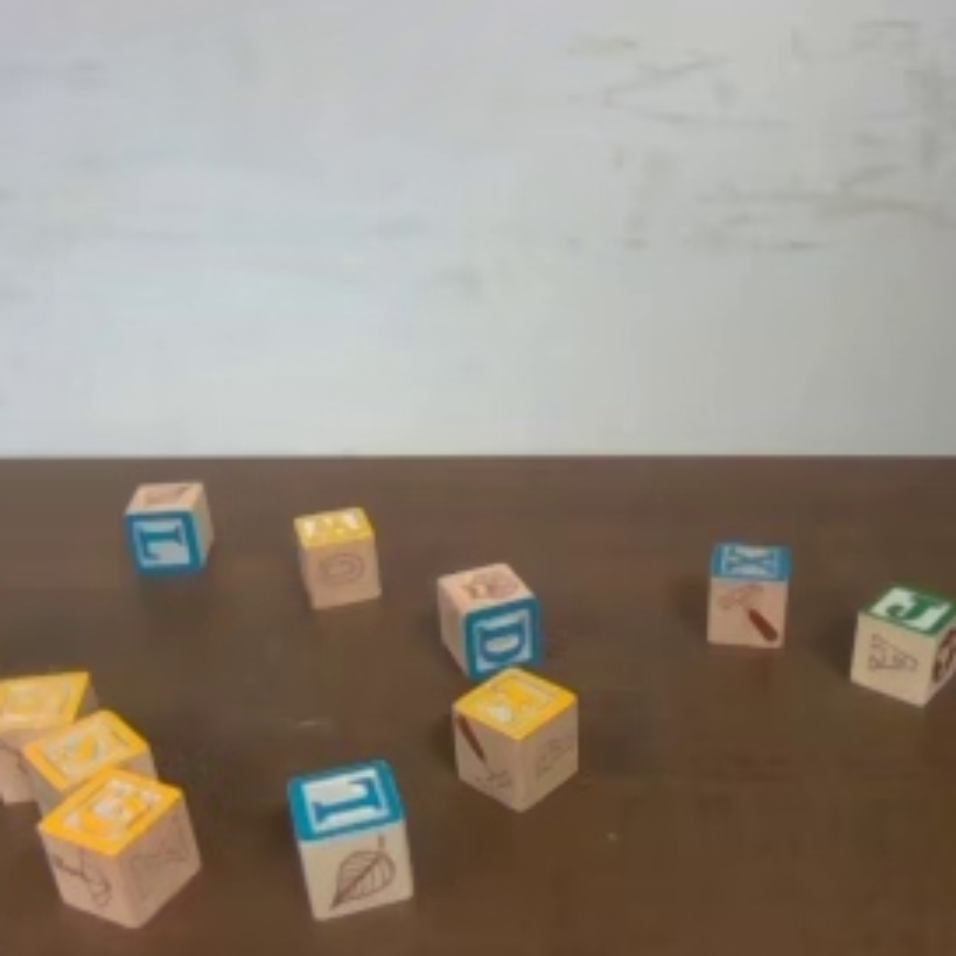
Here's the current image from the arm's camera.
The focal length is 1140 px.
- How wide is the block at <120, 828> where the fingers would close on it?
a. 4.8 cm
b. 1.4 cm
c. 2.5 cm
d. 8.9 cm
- a
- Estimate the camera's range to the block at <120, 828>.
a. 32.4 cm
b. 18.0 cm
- a
